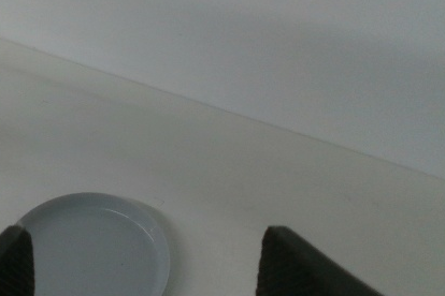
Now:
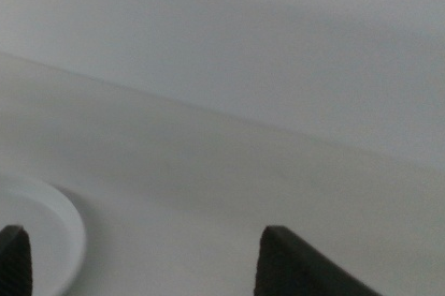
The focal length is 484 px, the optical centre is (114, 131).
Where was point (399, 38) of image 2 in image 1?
out of view
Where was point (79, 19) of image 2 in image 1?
[162, 42]
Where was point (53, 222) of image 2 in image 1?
[142, 240]
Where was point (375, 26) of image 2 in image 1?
out of view
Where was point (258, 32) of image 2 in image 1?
[336, 63]
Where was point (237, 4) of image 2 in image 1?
[316, 37]
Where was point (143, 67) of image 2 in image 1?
[222, 86]
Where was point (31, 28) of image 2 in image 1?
[118, 47]
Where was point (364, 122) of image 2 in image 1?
[440, 150]
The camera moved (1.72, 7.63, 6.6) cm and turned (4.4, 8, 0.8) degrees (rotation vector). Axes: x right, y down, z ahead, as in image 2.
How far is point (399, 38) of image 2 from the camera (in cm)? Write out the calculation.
In image 1: out of view, so can't triangulate
Depth by eye ≈ 50.4 cm
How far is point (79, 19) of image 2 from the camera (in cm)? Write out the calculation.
In image 1: (162, 42)
Lens distortion: small
Without the rotation = (162, 42) rotated by (-4.4, -8, -0.8) degrees = (93, 80)
Shift in y = 80 − 19 = 61 px
Pixels from centre = 80 − 131 = -51 px
Depth = (focal length × move down − pixels from centre × move ahead) / shift = (484 × 7.63 − (-51) × 6.6) / 61 = (3692.92 − (-336.6)) / 61 = 4029.52 / 61 = 66.1 cm
